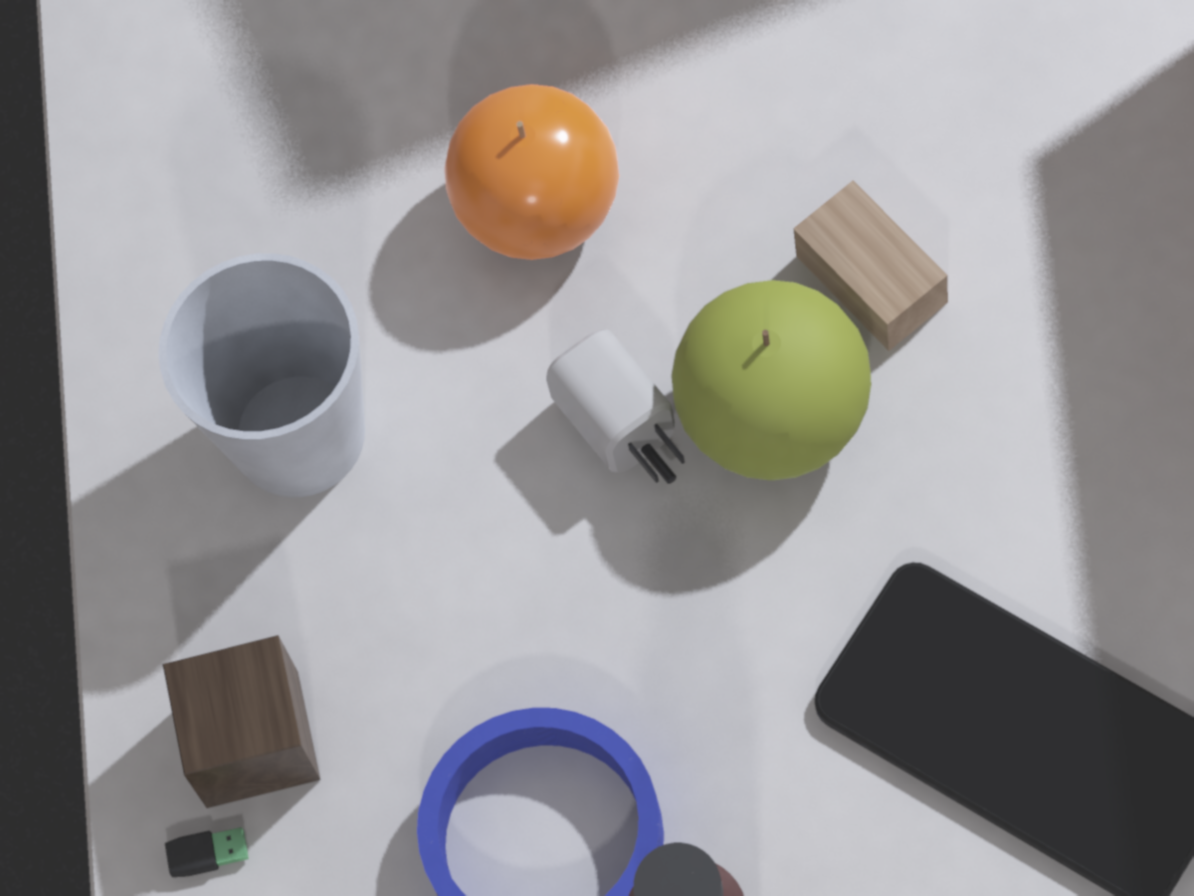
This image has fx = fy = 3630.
Operator: Let me know the depth of the charger @ <614, 404>. I need it in m. Format: JSON
Robot: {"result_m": 1.41}
Operator: If I'm looking through this camera, how far away is the cube @ <241, 722> in m? Format: JSON
Robot: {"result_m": 1.36}
Operator: From this vantage point, how far off is the block @ <871, 265> in m? Format: JSON
Robot: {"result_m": 1.43}
Operator: What is the distance between the camera and the point at <232, 451> in m? Format: JSON
Robot: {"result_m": 1.39}
Operator: How far is the point at <586, 365> to the cube @ <241, 722> in m? Format: JSON
Robot: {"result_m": 0.19}
